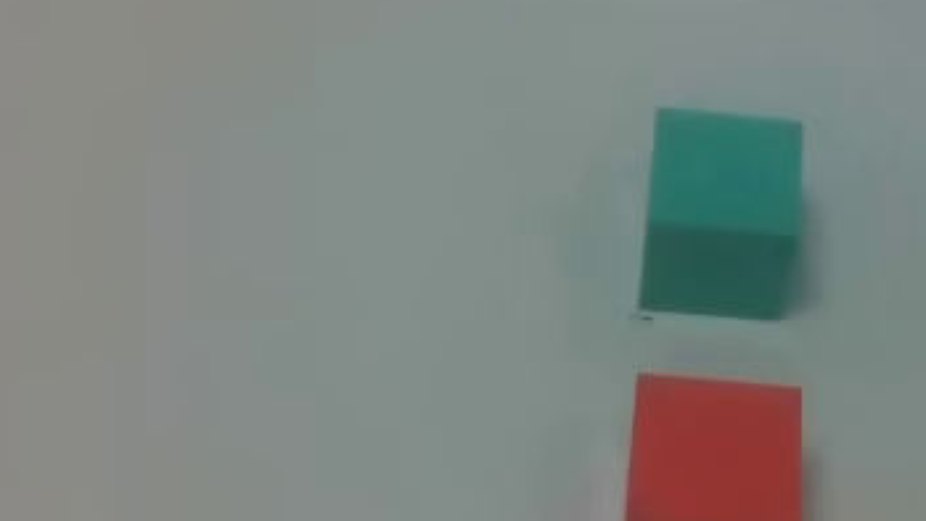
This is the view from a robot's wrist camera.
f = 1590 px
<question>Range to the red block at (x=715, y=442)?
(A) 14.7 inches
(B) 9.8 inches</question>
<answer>(A)</answer>
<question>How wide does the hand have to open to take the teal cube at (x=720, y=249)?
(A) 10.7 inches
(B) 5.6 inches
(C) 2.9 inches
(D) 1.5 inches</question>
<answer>(D)</answer>
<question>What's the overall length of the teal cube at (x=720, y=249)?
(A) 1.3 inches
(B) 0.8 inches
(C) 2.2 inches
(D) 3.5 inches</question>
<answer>(C)</answer>
